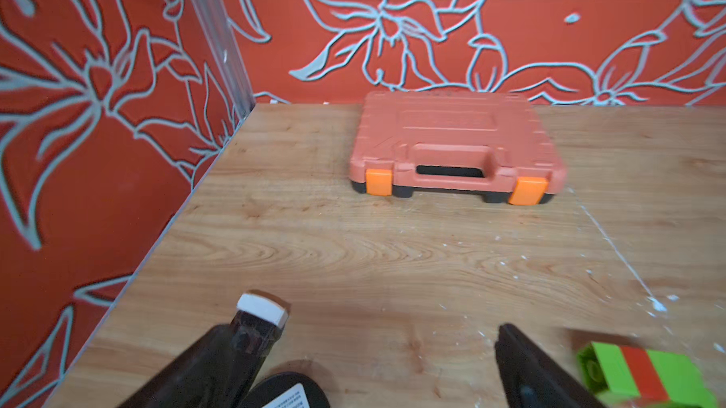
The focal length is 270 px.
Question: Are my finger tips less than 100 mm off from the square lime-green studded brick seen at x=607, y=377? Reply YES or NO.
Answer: NO

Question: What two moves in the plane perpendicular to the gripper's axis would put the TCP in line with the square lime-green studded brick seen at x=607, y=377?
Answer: right 185 mm; down 124 mm

